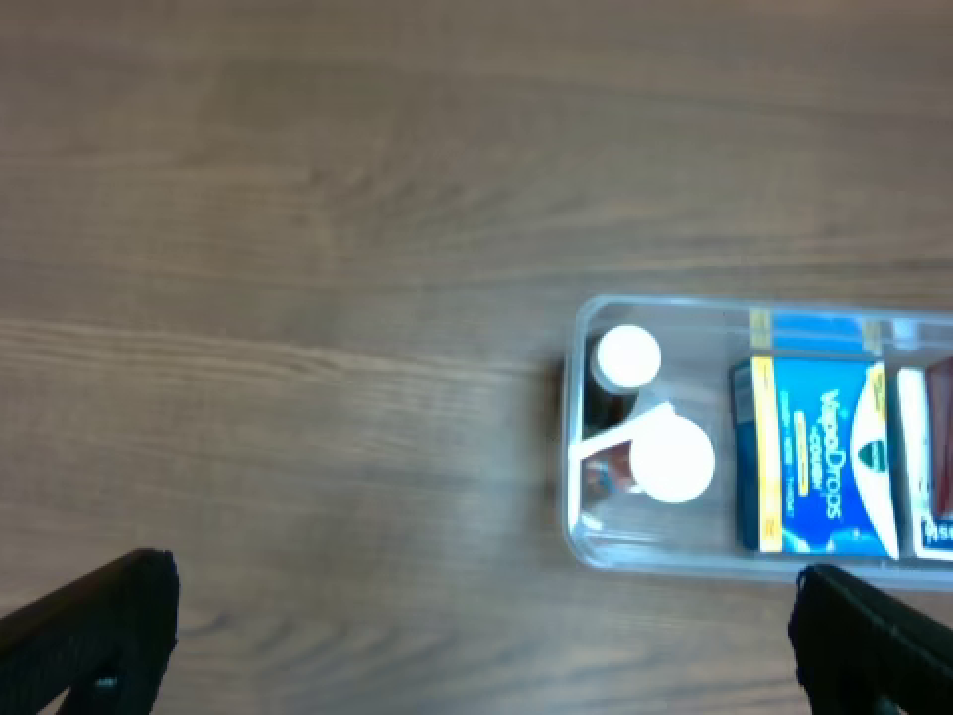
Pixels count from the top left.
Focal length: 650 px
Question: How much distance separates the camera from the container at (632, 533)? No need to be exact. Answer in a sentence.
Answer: The container at (632, 533) has a depth from the camera of 39 cm.

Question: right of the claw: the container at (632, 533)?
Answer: Yes.

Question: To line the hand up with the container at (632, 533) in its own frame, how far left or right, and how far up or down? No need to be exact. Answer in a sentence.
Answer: To center the container at (632, 533) on the tool axis, the gripper moves 9 cm to the right and 19 cm down.

